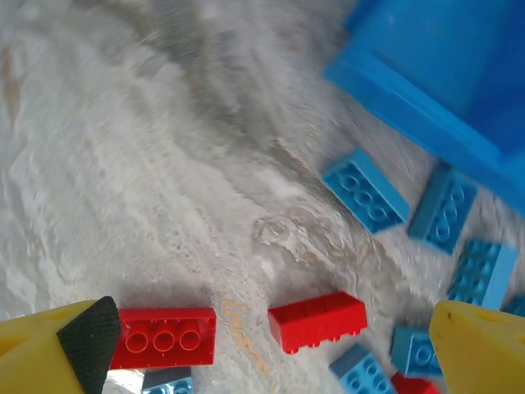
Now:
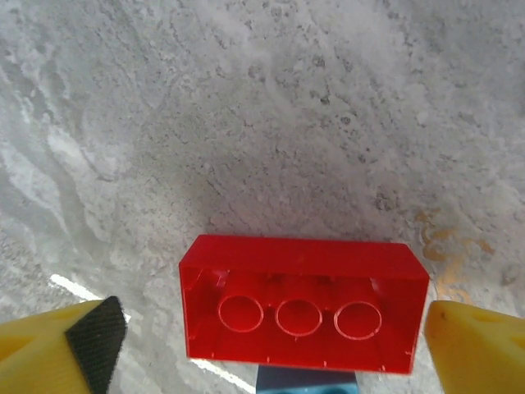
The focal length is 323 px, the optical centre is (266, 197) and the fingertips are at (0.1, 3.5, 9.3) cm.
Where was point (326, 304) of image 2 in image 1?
[176, 334]
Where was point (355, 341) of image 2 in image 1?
[189, 351]
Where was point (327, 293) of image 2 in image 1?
[177, 330]
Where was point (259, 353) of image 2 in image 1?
[144, 362]
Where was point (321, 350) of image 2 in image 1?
[174, 357]
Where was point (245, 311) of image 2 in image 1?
[139, 342]
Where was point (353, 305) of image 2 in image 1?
[188, 333]
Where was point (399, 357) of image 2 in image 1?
[208, 356]
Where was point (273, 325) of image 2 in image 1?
[152, 350]
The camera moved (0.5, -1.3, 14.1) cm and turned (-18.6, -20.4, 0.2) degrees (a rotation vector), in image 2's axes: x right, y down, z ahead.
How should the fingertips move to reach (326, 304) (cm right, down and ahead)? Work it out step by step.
Match in image 1: (176, 334)
Lens distortion: small
Corrected for the turn = (176, 334) rotated by (18.6, 20.4, -0.2) degrees = (297, 219)
Shift in y = 219 - 304 = -85 px
Pixels from centre = 219 - 197 = 22 px
Depth = (focal length * move down - pixels from centre * move ahead) / shift = (323 * (-1.3) - 22 * 14.1) / (-85) = (-419.9 - 310.2) / (-85) = -730.1 / (-85) = 8.6 cm
Right of the camera = (x - centre x) * depth / focal length = (326 - 266) * 8.6 / 323 = 1.6 cm
Down from the camera = (y - centre y) * depth / focal length = (304 - 197) * 8.6 / 323 = 2.8 cm
From the fingertips = (right, down, depth) - fingertips = (1.6, 2.8, 8.6) - (0.1, 3.5, 9.3) = (1.5, -0.7, -0.7) cm
Between the fingers? yes
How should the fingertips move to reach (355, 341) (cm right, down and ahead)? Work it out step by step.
Match in image 1: (189, 351)
Lens distortion: small
Corrected for the turn = (189, 351) rotated by (18.6, 20.4, -0.2) degrees = (309, 234)
Shift in y = 234 - 341 = -107 px
Pixels from centre = 234 - 197 = 37 px
Depth = (focal length * move down - pixels from centre * move ahead) / shift = (323 * (-1.3) - 37 * 14.1) / (-107) = (-419.9 - 521.7) / (-107) = -941.6 / (-107) = 8.8 cm
Right of the camera = (x - centre x) * depth / focal length = (355 - 266) * 8.8 / 323 = 2.4 cm
Down from the camera = (y - centre y) * depth / focal length = (341 - 197) * 8.8 / 323 = 3.9 cm
From the fingertips = (right, down, depth) - fingertips = (2.4, 3.9, 8.8) - (0.1, 3.5, 9.3) = (2.3, 0.4, -0.5) cm
Between the fingers? maybe
